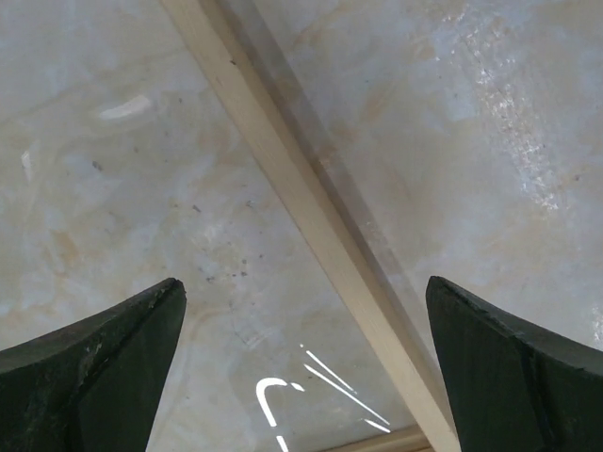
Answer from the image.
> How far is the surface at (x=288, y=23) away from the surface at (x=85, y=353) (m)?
roughly 0.145 m
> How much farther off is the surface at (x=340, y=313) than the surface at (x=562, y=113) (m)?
It's 0.056 m deeper.
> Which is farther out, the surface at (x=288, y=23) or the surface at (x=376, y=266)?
The surface at (x=376, y=266), by depth.
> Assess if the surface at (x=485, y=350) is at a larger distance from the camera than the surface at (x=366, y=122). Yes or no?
no
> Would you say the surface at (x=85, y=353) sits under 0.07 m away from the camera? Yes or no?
no
